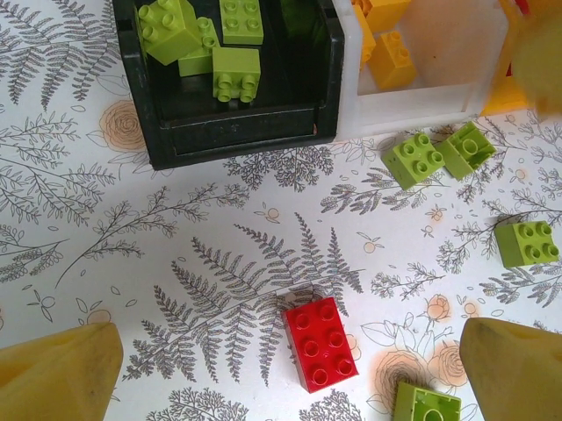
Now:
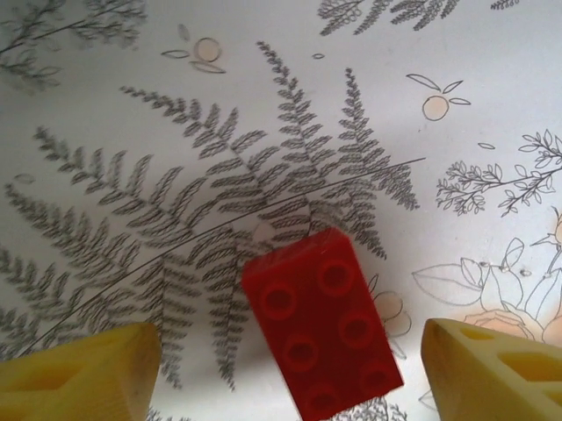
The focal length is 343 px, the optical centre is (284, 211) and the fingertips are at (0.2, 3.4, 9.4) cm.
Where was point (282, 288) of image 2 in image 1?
[305, 315]
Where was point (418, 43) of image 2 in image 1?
[361, 220]
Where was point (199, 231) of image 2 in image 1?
[260, 293]
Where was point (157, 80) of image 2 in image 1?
[250, 222]
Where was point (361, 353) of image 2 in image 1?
[339, 354]
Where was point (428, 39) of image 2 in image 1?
[365, 218]
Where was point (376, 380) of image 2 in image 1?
[345, 369]
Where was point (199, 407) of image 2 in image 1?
[247, 396]
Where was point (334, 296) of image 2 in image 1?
[327, 322]
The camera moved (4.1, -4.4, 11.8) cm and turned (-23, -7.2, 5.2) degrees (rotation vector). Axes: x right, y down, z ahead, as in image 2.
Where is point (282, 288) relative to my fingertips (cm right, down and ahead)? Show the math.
Same point in image 1: (305, 315)
Lens distortion: small
With the camera's turn undone = (305, 315) rotated by (23, 7.2, -5.2) degrees = (351, 170)
Shift in y = 170 − 288 = -118 px
Pixels from centre = 170 − 211 = -41 px
Depth = (focal length × move down − pixels from centre × move ahead) ÷ shift = (343 × (-4.4) − (-41) × 11.8) ÷ (-118) = (-1509.2 − (-483.8)) ÷ (-118) = -1025.4 ÷ (-118) = 8.7 cm
Right of the camera = (x − centre x) × depth ÷ focal length = (282 − 284) × 8.7 ÷ 343 = -0.1 cm
Down from the camera = (y − centre y) × depth ÷ focal length = (288 − 211) × 8.7 ÷ 343 = 2.0 cm
Offset = (right, down, depth) − fingertips = (-0.1, 2.0, 8.7) − (0.2, 3.4, 9.4) = (-0.3, -1.4, -0.7) cm
Between the fingers? maybe
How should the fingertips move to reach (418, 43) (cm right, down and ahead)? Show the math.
Same point in image 1: (361, 220)
Lens distortion: small, but the parallax is too slight for a reliable depth
Depth by eye ≈ 10.6 cm
Right of the camera = (x − centre x) × depth ÷ focal length = (418 − 284) × 10.6 ÷ 343 = 4.1 cm
Down from the camera = (y − centre y) × depth ÷ focal length = (43 − 211) × 10.6 ÷ 343 = -5.2 cm
Offset = (right, down, depth) − fingertips = (4.1, -5.2, 10.6) − (0.2, 3.4, 9.4) = (3.9, -8.6, 1.2) cm
Between the fingers? no
